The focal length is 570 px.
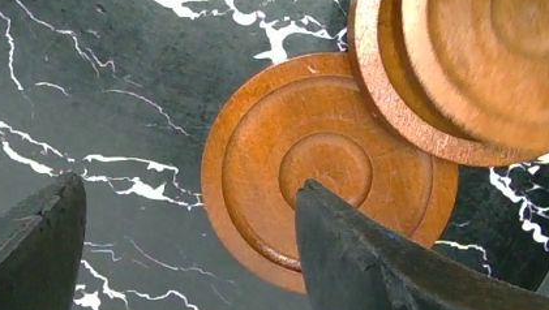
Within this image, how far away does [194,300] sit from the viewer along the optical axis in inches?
10.84

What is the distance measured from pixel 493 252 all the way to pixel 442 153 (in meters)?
0.065

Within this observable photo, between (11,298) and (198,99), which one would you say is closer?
(11,298)

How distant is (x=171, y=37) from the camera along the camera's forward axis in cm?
24.4

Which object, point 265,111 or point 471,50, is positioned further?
point 265,111

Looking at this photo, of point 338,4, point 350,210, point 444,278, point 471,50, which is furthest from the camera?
point 338,4

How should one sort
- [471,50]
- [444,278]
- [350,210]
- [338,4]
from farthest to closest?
[338,4] > [471,50] > [350,210] > [444,278]

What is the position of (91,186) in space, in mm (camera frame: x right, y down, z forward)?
(-86, 15, 259)

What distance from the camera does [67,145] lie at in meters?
0.254

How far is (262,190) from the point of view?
0.831ft

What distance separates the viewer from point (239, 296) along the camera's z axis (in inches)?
10.84

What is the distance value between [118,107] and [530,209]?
0.190 meters

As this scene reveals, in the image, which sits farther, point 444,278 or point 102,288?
point 102,288

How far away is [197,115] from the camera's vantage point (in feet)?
0.829

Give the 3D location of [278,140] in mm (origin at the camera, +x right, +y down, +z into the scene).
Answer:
(1, -7, 248)

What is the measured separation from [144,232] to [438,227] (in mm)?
133

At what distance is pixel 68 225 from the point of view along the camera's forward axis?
0.126 meters

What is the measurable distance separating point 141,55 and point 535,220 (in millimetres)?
191

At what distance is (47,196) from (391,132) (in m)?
0.162

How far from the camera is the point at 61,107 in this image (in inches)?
9.83

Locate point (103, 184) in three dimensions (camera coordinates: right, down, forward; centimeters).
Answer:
(-8.1, 1.4, 25.9)

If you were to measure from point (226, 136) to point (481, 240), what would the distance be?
4.94 inches

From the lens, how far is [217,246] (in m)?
0.269
